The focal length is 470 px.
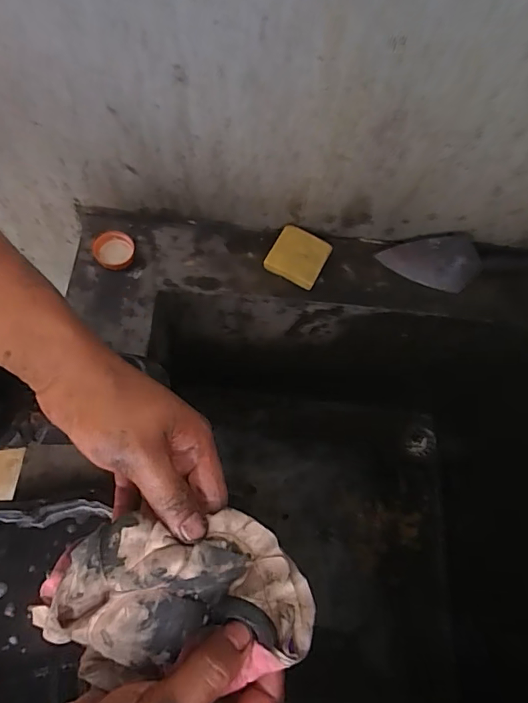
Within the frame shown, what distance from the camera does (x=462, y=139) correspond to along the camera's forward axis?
51.5 cm

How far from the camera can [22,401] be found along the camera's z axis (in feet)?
1.612

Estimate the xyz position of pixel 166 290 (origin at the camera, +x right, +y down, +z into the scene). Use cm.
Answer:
(-13.6, -8.6, 65.8)

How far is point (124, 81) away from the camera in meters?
0.483

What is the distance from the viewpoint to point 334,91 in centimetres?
47.3

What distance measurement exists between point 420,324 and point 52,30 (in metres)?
0.566

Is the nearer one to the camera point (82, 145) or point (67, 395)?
point (67, 395)

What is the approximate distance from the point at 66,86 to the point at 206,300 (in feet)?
0.977

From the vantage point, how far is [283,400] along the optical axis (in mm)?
1085

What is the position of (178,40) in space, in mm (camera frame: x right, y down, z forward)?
(-80, -290, 441)

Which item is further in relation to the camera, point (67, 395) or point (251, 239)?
point (251, 239)

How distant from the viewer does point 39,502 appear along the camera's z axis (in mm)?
525

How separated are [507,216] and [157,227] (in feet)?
1.586

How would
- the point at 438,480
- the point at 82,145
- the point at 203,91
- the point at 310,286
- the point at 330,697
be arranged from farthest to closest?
the point at 438,480 > the point at 330,697 > the point at 310,286 > the point at 82,145 > the point at 203,91

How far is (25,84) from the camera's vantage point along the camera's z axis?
0.495 m

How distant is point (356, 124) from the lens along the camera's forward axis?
0.507m

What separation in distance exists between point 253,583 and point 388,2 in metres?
0.458

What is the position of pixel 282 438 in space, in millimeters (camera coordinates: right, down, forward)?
(46, 209, 1134)

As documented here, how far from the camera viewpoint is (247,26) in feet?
1.385

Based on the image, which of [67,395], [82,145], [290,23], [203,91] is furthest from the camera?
[82,145]

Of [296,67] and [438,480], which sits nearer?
[296,67]

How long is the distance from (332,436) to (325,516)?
0.597 ft

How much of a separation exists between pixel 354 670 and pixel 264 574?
0.778 m
